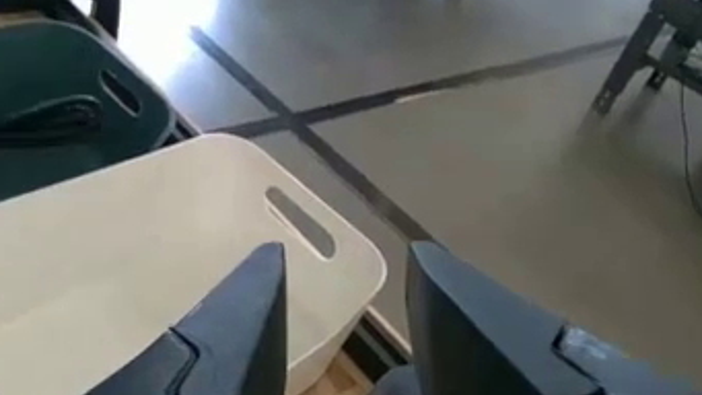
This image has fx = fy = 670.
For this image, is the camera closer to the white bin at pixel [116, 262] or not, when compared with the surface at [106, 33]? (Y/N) Y
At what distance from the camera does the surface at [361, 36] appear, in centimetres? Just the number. 281.0
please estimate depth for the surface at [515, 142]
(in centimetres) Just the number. 248.3
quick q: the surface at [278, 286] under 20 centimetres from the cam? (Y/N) Y
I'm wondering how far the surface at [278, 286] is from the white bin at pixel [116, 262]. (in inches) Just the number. 12.4
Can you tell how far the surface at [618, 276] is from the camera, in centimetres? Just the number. 204.4
